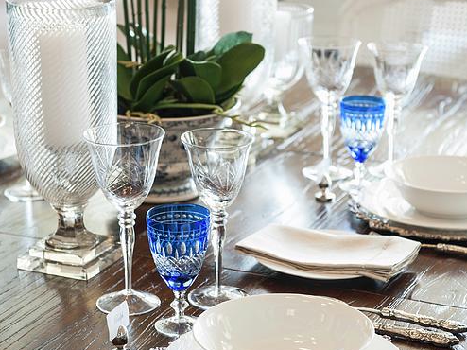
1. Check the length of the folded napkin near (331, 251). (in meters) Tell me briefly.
About 0.23m, I think.
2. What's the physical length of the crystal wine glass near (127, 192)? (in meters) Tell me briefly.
0.24m.
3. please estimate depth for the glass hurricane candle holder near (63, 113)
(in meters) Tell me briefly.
About 2.11m.
